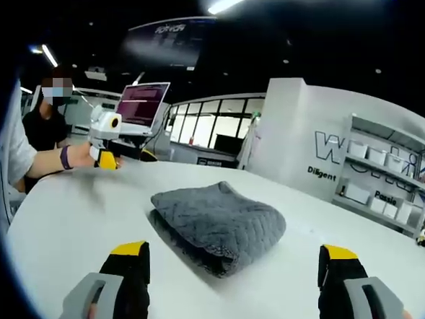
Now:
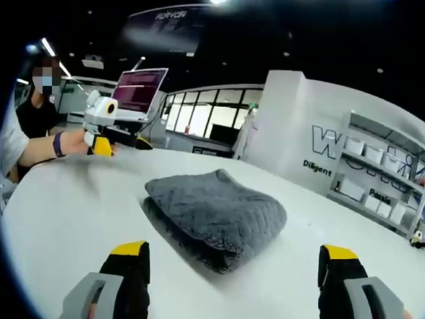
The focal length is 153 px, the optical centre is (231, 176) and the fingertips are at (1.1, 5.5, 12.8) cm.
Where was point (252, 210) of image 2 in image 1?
[250, 220]
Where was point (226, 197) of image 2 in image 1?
[226, 208]
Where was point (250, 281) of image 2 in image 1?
[247, 287]
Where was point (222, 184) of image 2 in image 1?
[224, 195]
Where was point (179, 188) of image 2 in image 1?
[183, 202]
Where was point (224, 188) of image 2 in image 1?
[225, 200]
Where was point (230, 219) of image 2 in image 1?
[228, 229]
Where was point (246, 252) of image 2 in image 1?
[242, 259]
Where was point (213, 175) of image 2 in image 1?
[215, 187]
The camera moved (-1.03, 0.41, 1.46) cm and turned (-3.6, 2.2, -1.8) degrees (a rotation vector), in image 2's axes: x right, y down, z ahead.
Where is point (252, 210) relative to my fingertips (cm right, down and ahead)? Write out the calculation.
In image 1: (250, 220)
Lens distortion: small
Corrected for the turn = (250, 220) rotated by (3.6, -2.2, 1.8) degrees = (243, 210)
Shift in x = 243 − 252 = -9 px, too small to triangulate
Depth ≈ 18.7 cm
Right of the camera = (x − centre x) × depth ÷ focal length = (252 − 231) × 18.7 ÷ 153 = 2.6 cm
Down from the camera = (y − centre y) × depth ÷ focal length = (210 − 176) × 18.7 ÷ 153 = 4.2 cm
Offset = (right, down, depth) − fingertips = (2.6, 4.2, 18.7) − (1.1, 5.5, 12.8) = (1.5, -1.3, 5.9) cm
Between the fingers? no
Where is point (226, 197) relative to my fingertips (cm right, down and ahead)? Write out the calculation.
In image 1: (226, 208)
Lens distortion: small
Corrected for the turn = (226, 208) rotated by (3.6, -2.2, 1.8) degrees = (219, 198)
Shift in x = 219 − 226 = -7 px, too small to triangulate
Depth ≈ 23.5 cm
Right of the camera = (x − centre x) × depth ÷ focal length = (226 − 231) × 23.5 ÷ 153 = -0.8 cm
Down from the camera = (y − centre y) × depth ÷ focal length = (197 − 176) × 23.5 ÷ 153 = 3.2 cm
Offset = (right, down, depth) − fingertips = (-0.8, 3.2, 23.5) − (1.1, 5.5, 12.8) = (-1.9, -2.3, 10.7) cm
Between the fingers? no
